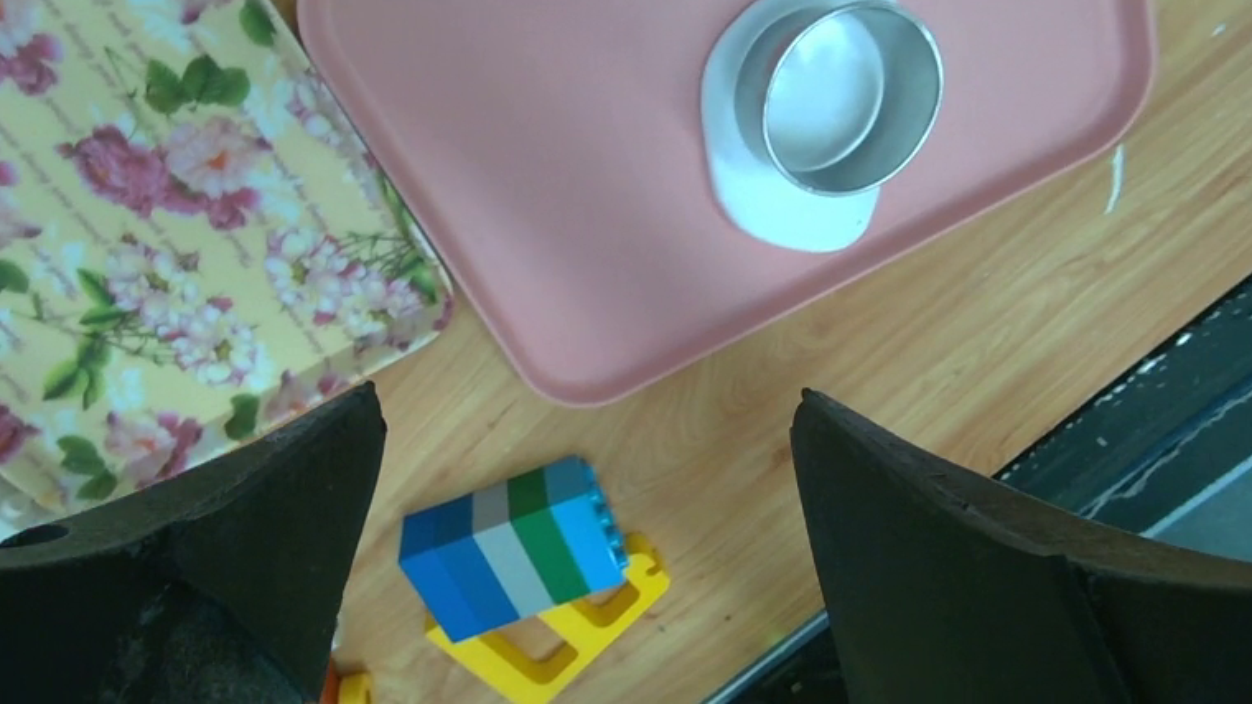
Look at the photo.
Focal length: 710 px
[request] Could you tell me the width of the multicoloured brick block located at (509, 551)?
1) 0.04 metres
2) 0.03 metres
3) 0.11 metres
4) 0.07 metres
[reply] 4) 0.07 metres
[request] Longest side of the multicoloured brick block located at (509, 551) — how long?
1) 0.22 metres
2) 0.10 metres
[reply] 2) 0.10 metres
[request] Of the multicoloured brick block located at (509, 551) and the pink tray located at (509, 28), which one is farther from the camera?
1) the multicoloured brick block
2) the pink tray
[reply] 1) the multicoloured brick block
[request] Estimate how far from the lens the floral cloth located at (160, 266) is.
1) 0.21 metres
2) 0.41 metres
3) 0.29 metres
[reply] 3) 0.29 metres
